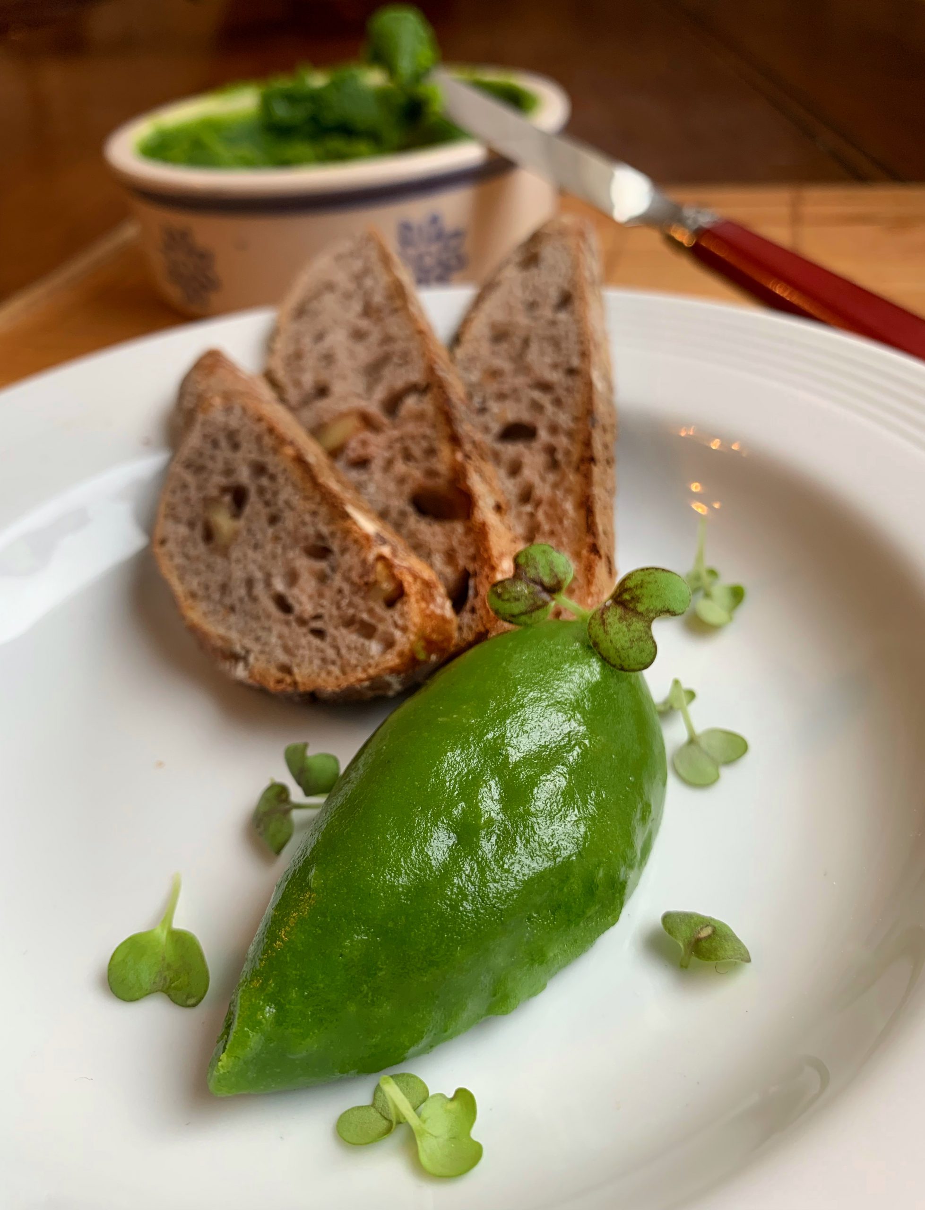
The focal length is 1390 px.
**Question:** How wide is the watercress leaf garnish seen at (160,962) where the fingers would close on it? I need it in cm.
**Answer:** 1.3 cm

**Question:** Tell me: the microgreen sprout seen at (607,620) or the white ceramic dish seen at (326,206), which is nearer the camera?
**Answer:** the microgreen sprout

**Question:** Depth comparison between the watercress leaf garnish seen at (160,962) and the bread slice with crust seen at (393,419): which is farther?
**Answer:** the bread slice with crust

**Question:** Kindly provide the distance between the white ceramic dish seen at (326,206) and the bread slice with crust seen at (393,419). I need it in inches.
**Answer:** 3.3 in

